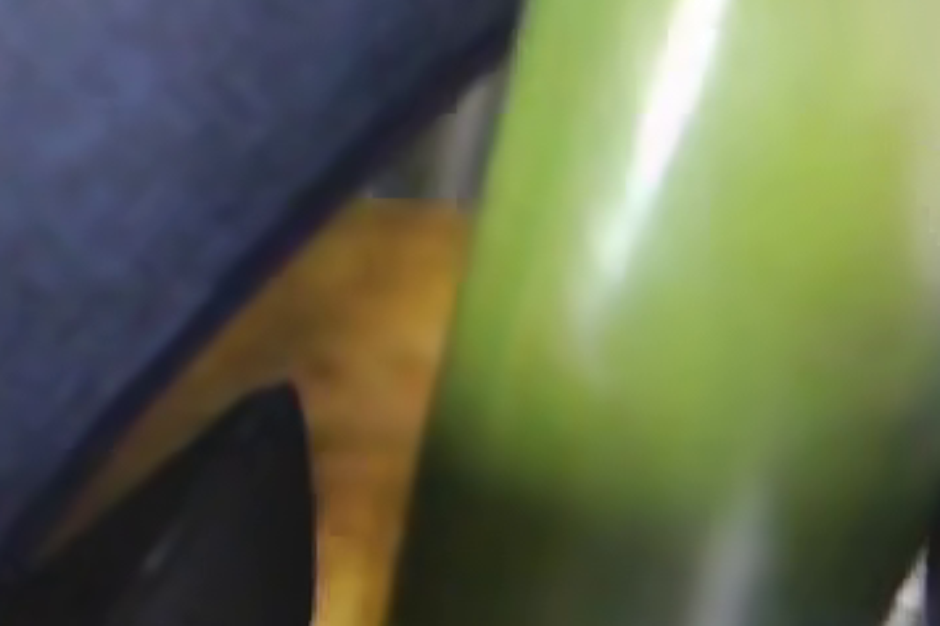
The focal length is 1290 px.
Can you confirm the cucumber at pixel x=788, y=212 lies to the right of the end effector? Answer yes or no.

yes

